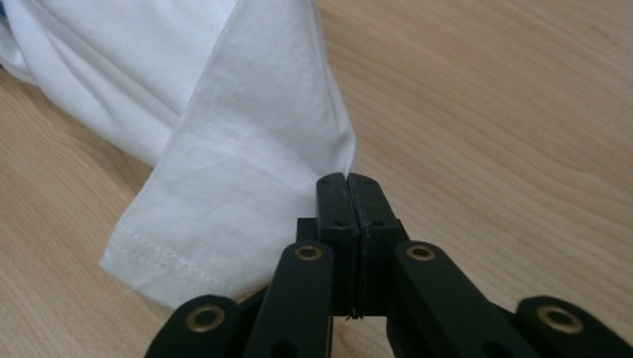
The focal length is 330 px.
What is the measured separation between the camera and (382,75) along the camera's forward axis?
18.0 cm

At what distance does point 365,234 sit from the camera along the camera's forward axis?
0.077 metres

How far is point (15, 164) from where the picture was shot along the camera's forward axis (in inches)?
6.37

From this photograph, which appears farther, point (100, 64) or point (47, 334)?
point (100, 64)

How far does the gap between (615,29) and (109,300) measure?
304 millimetres

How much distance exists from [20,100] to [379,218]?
0.209 metres

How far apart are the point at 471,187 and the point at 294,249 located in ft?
0.377

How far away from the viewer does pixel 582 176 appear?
15.6cm

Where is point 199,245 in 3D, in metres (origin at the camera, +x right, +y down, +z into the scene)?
(-0.043, 0.024, 0.118)

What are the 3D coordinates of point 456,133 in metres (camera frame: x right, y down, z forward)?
(0.072, -0.023, 0.166)

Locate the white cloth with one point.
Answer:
(232, 170)

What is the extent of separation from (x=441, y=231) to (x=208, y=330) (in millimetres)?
120

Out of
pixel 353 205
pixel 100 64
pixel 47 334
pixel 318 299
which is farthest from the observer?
pixel 100 64

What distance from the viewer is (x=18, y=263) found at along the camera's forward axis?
0.470 ft

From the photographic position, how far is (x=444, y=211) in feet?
0.493

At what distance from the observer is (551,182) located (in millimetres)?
155

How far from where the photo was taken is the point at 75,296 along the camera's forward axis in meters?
0.137

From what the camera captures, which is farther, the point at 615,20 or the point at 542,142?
the point at 615,20
